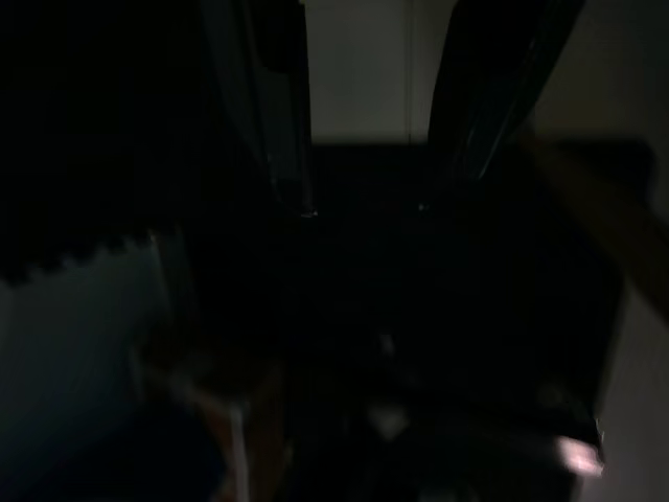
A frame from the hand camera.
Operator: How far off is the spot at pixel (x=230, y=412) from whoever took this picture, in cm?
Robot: Around 88 cm.
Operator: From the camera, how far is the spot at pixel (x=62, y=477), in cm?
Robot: Around 80 cm.
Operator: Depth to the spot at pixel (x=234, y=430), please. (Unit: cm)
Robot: Around 90 cm.
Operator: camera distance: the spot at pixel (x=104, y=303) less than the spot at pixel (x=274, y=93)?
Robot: Nope.
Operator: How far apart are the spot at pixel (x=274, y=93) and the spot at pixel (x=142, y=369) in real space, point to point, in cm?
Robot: Around 102 cm.
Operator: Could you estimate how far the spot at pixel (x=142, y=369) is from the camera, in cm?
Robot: Around 95 cm.
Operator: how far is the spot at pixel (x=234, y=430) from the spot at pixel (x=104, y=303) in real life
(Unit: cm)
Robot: Around 40 cm.
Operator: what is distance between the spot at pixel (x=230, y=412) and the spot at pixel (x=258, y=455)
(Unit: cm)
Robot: Around 17 cm.
